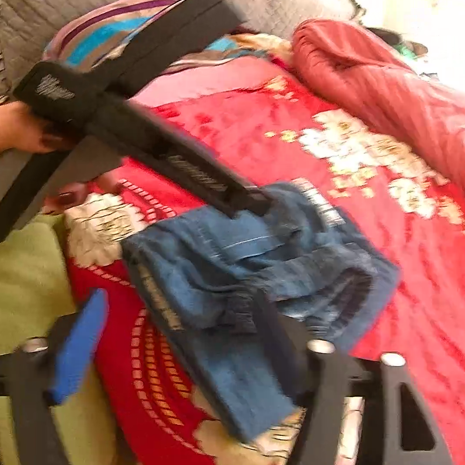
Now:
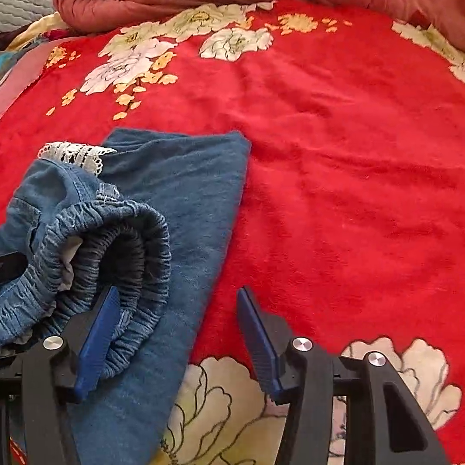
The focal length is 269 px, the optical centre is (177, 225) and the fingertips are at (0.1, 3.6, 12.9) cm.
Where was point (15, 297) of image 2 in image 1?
[292, 271]
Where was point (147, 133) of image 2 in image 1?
[354, 224]
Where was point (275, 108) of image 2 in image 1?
[417, 266]
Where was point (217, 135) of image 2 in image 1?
[392, 262]
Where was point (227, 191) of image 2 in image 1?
[385, 296]
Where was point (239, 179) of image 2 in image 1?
[390, 294]
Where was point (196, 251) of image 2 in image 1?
[364, 314]
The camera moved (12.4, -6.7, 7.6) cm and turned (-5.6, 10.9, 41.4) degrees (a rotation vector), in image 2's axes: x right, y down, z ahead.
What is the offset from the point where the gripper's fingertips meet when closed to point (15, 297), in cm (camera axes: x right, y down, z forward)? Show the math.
Same point in image 1: (292, 271)
Lens distortion: too large to triangulate
Depth by eye ~ 10.9 cm
Right of the camera ~ -7.9 cm
Down from the camera ~ 3.5 cm
From the fingertips = (right, down, depth) - fingertips = (-7.9, 3.5, 10.9) - (0.1, 3.6, 12.9) = (-8.0, -0.1, -2.0) cm
If I closed now, would that point be between the fingertips? no
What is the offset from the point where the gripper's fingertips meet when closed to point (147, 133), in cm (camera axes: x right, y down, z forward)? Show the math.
Same point in image 1: (354, 224)
Lens distortion: too large to triangulate
Depth by eye ~ 20.7 cm
Right of the camera ~ -2.5 cm
Down from the camera ~ -7.4 cm
From the fingertips = (right, down, depth) - fingertips = (-2.5, -7.4, 20.7) - (0.1, 3.6, 12.9) = (-2.6, -11.0, 7.8) cm
If I closed now, would that point be between the fingertips? no
